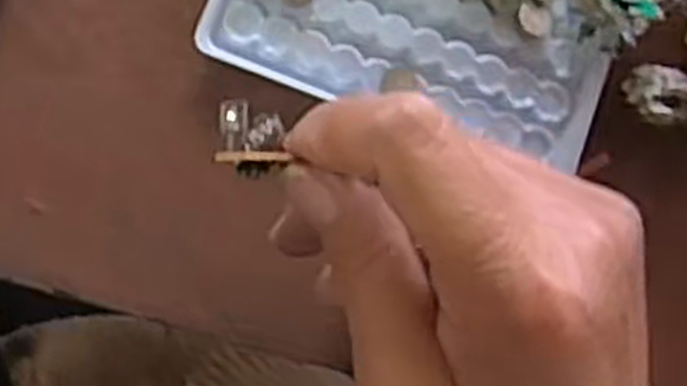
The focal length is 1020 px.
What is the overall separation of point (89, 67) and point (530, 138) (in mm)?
144

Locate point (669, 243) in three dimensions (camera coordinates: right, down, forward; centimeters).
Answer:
(11.1, 1.7, 36.5)

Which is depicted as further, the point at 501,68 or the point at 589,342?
the point at 501,68

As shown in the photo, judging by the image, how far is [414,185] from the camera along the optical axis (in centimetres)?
21.7

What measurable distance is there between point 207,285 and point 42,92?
3.08 inches

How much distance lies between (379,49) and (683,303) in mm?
139

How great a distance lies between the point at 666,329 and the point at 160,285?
0.580ft

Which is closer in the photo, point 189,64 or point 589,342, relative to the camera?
point 589,342

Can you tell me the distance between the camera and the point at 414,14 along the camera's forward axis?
33.3cm

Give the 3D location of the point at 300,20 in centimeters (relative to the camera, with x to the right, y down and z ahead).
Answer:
(-1.4, -5.5, 32.2)

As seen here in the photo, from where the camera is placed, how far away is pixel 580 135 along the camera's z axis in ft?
1.119

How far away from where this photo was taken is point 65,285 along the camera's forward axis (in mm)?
310

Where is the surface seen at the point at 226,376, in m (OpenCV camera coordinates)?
(-0.049, 0.076, 0.433)

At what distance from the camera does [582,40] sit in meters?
0.343

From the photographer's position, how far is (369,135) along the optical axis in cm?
22.0

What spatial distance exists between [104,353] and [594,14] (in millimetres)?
234

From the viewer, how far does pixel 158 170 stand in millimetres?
315

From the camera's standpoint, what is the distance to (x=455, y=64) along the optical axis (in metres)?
0.333

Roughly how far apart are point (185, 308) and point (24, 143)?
0.232 ft

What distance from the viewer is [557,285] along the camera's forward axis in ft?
0.720
